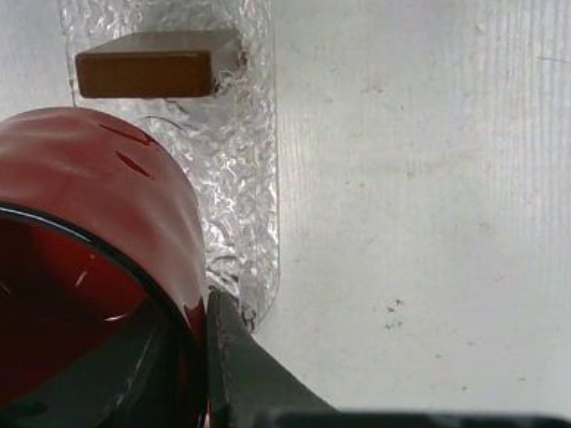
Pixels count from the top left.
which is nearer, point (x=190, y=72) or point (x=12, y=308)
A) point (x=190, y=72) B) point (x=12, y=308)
B
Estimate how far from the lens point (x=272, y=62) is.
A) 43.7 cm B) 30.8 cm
B
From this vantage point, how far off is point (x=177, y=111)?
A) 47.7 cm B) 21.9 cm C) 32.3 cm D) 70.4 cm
C
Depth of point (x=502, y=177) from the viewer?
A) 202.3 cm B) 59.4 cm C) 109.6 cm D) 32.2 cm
D
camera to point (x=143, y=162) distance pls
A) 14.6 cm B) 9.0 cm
A
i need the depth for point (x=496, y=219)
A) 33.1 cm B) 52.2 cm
A
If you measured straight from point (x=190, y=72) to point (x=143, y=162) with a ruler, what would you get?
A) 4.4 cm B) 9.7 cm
B
